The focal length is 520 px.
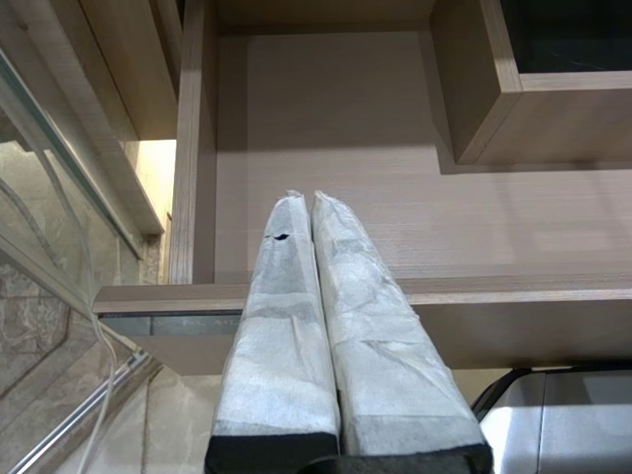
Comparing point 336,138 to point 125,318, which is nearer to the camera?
point 125,318

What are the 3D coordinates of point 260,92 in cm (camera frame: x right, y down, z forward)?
(-6.2, -15.2, 53.5)

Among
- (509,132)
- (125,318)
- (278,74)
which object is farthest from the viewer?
(278,74)

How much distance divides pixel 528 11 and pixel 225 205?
0.318 meters

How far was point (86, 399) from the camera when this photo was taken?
588 mm

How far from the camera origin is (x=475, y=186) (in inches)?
20.07

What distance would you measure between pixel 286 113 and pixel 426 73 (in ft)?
0.516

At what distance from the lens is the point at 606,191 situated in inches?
20.47

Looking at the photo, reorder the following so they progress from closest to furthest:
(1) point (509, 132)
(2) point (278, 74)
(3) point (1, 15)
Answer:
1. (3) point (1, 15)
2. (1) point (509, 132)
3. (2) point (278, 74)

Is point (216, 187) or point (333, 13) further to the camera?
point (333, 13)

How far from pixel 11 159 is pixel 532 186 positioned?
0.456 meters

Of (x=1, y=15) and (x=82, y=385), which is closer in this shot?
(x=1, y=15)

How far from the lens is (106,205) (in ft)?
1.722

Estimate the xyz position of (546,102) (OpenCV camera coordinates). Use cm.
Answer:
(18.7, -11.1, 44.3)

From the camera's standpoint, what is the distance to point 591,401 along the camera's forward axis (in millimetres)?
450

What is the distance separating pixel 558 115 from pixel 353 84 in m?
0.198

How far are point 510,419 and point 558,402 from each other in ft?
0.151

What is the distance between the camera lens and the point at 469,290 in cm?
26.6

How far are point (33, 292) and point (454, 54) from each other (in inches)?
22.74

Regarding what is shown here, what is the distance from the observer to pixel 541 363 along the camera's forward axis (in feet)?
1.496

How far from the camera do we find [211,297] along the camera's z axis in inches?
10.18

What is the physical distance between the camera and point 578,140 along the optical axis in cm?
50.0

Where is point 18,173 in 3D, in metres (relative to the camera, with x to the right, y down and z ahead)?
(-0.214, -0.045, 0.342)
